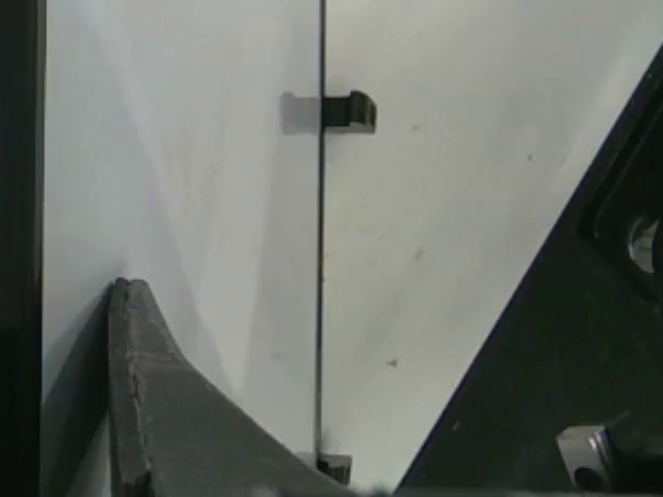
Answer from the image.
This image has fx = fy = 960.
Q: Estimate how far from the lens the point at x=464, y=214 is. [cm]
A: 47.4 centimeters.
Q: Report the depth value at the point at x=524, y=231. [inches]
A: 19.5 inches.
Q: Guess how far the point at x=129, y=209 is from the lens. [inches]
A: 5.9 inches.
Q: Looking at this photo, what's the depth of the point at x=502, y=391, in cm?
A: 49.3 centimeters.
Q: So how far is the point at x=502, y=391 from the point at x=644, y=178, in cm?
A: 13.2 centimeters.
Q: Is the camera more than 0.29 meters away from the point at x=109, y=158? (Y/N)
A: N.
